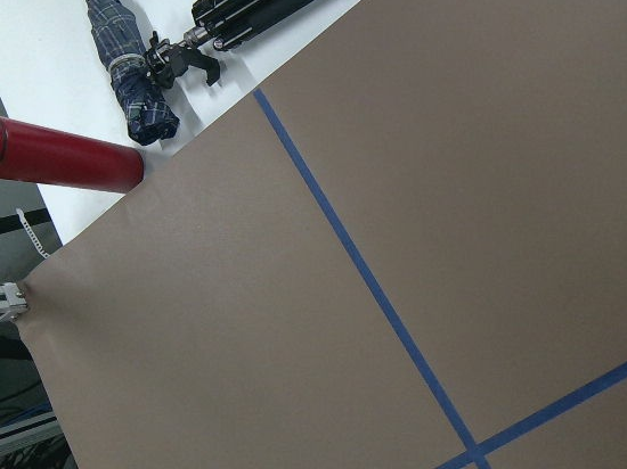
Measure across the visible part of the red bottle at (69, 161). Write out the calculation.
Physical size ~ 6.1 cm
Edges: (67, 186), (73, 134)
Size in the image = sqrt((73 - 67)**2 + (186 - 134)**2) = 52 px
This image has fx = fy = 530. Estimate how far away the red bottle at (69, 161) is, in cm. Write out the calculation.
Depth = focal length * physical size / size in the image = 530 * 6.1 / 52 = 62.2 cm
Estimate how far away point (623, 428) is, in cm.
41.4
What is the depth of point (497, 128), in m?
0.463
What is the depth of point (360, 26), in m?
0.512
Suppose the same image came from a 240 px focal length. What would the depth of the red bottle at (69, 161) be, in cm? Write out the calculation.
Depth = focal length * physical size / size in the image = 240 * 6.1 / 52 = 28.2 cm
